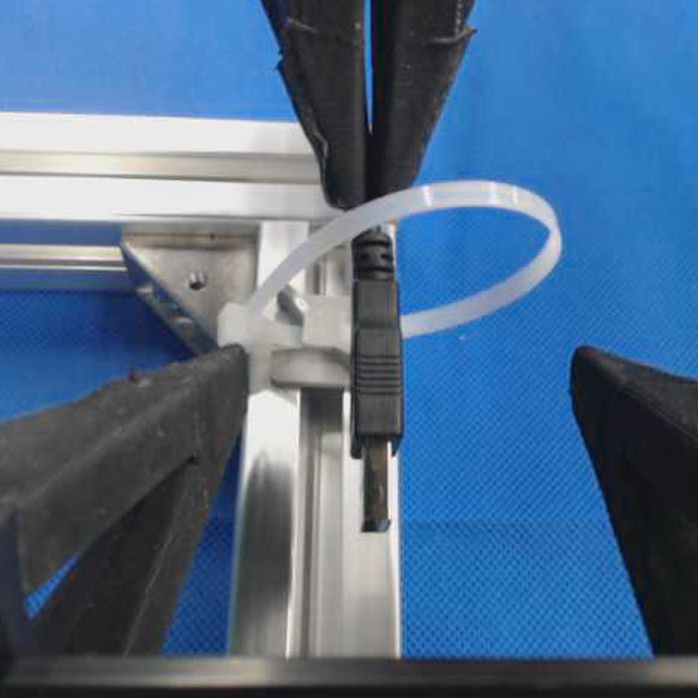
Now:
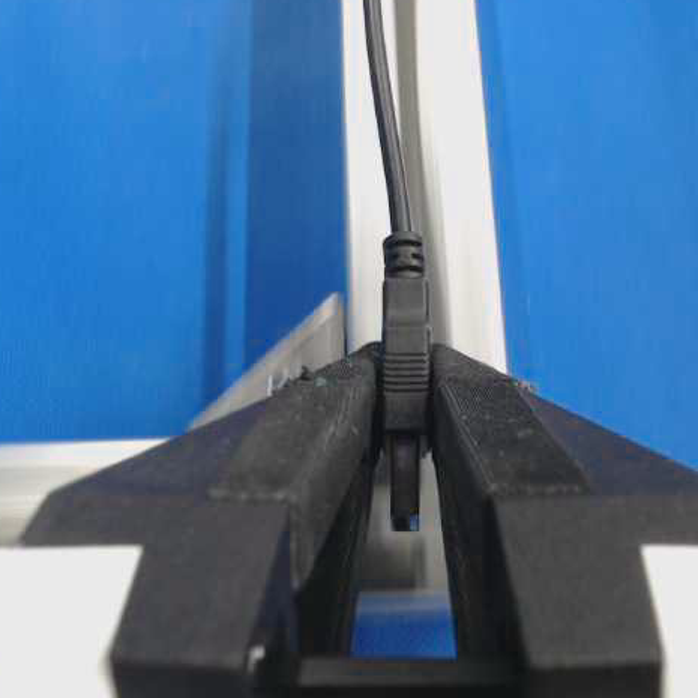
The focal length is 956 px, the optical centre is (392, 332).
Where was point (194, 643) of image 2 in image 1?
out of view
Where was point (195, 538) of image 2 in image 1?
on the gripper
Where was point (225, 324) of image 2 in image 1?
out of view
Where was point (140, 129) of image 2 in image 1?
out of view
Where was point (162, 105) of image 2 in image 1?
out of view
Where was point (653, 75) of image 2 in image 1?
out of view
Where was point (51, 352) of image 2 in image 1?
out of view
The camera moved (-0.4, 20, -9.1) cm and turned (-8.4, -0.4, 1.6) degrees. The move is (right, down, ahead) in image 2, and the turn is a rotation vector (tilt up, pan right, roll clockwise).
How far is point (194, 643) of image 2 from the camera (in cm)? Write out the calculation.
Same point in image 1: out of view, so can't triangulate
Depth by eye: about 6.2 cm
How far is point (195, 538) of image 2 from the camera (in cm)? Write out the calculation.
Same point in image 1: it moves with the camera, so can't triangulate
Depth by eye: about 7.0 cm
